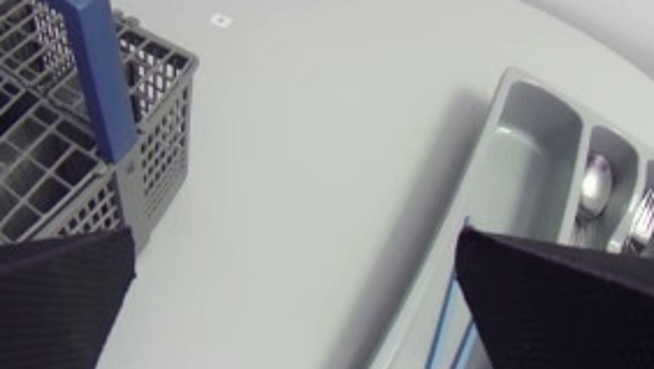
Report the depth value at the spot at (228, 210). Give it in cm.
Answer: 36.9 centimetres
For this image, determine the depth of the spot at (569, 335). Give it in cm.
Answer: 6.8 centimetres
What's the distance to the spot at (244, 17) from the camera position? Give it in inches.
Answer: 19.0 inches
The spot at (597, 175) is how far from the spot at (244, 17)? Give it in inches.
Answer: 14.2 inches
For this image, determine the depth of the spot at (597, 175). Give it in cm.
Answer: 43.0 centimetres
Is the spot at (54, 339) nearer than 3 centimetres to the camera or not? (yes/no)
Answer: no
